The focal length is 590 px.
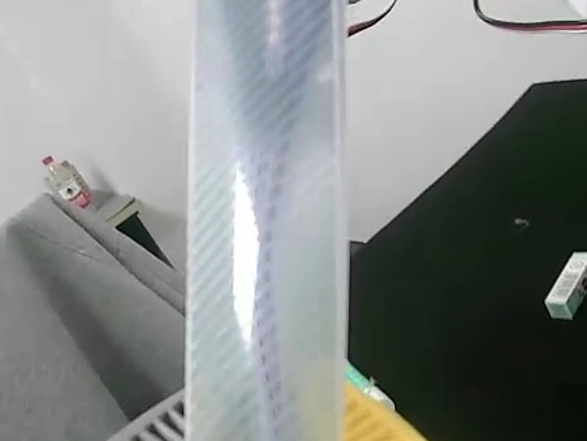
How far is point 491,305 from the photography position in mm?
539

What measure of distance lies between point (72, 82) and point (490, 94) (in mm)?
1353

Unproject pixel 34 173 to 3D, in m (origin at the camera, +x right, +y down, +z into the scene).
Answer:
(-0.838, -0.152, 1.907)

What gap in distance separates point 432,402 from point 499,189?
0.34 metres

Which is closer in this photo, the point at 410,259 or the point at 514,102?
the point at 410,259

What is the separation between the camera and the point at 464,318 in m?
0.54

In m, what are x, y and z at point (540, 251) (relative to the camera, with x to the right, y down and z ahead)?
(0.237, 0.030, 0.574)

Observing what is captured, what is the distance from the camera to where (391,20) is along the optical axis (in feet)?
3.69

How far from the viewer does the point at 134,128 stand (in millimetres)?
1917

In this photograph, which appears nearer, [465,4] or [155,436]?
[155,436]

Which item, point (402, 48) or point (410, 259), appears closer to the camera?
point (410, 259)

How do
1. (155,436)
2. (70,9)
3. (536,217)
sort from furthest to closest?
(70,9)
(536,217)
(155,436)

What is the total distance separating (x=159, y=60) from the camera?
1.84 metres

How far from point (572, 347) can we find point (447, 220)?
293 millimetres

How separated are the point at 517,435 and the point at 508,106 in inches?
28.04

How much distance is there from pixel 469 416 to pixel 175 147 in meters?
1.62

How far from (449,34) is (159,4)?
1075 millimetres

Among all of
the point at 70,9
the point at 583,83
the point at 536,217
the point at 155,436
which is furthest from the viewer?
the point at 70,9

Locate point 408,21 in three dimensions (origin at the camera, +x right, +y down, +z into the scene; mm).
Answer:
(209, -363, 1088)

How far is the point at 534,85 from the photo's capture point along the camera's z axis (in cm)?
95.9

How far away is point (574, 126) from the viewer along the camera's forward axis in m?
0.77

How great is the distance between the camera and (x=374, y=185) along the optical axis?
1.50m

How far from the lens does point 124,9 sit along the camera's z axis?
1.80 meters
